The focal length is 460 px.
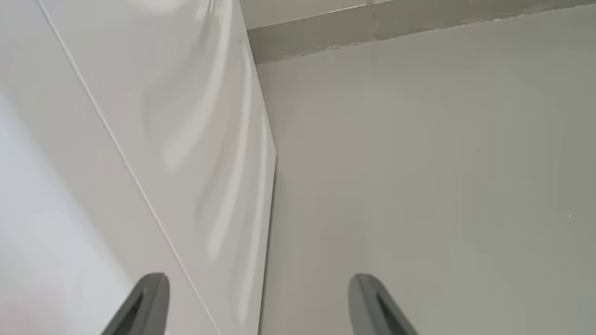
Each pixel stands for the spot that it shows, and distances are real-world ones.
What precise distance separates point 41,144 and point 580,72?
76.3 cm

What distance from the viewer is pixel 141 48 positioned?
0.875 feet

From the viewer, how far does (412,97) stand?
29.84 inches

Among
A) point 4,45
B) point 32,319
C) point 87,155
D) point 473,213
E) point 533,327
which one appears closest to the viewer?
point 4,45

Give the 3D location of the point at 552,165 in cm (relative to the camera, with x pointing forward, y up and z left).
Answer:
(59.2, 0.1, -31.0)

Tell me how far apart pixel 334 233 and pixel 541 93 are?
37.7cm

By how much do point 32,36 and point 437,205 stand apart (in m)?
0.497

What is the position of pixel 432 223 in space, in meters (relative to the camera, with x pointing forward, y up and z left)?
(0.556, -0.068, -0.159)

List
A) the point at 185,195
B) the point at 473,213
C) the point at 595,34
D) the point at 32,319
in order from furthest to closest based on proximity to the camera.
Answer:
the point at 595,34 > the point at 473,213 > the point at 185,195 > the point at 32,319

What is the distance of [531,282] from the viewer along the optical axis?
0.474 metres

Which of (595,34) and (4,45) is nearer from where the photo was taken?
(4,45)

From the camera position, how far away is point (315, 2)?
937 millimetres

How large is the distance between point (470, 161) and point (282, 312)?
1.049 feet

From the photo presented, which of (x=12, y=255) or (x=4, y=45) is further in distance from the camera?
(x=12, y=255)

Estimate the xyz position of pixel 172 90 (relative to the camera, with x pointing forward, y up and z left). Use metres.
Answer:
(0.307, 0.053, 0.085)

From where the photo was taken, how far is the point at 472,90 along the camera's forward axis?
2.436 feet

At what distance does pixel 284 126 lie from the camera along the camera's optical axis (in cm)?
76.5

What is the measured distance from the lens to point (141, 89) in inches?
10.25

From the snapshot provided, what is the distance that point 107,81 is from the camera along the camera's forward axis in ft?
0.731

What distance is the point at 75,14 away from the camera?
202 mm

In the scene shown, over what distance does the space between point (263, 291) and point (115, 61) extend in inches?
13.96

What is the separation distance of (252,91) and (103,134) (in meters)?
0.369
